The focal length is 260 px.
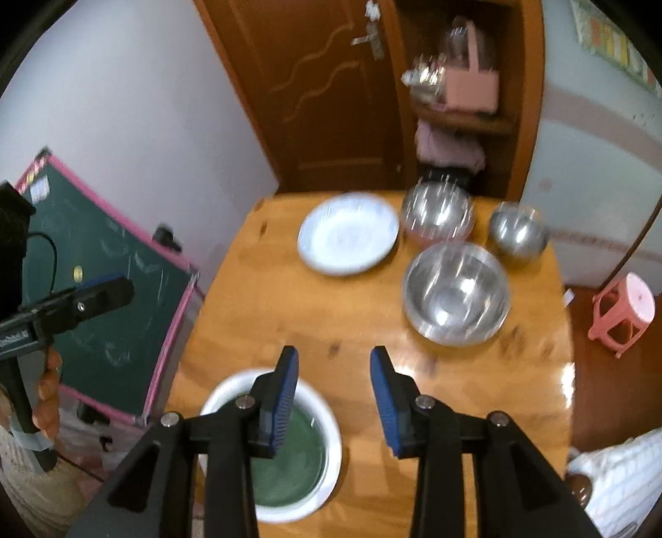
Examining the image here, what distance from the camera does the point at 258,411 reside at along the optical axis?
2.84 inches

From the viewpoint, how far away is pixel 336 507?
0.220 meters

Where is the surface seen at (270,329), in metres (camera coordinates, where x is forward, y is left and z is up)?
(0.402, 0.099, -0.098)

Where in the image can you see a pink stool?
[622, 312]

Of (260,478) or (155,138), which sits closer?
(260,478)

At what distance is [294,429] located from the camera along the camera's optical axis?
0.290m

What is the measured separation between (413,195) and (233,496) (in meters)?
0.442

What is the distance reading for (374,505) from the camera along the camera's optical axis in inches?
8.38

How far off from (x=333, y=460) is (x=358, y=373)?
0.410 ft

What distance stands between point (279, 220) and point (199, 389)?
15.20 inches

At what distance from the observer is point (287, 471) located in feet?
0.836

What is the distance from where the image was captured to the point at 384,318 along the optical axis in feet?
1.198

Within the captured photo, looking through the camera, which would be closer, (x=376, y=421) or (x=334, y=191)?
(x=376, y=421)

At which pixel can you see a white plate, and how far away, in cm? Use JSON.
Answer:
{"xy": [348, 233], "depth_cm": 47.1}

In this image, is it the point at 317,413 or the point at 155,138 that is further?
the point at 155,138

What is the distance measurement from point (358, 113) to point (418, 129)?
34.3 centimetres

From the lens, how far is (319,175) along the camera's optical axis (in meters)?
1.608

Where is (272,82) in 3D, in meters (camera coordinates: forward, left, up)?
(1.106, 0.318, 1.023)

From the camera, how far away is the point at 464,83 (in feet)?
1.797
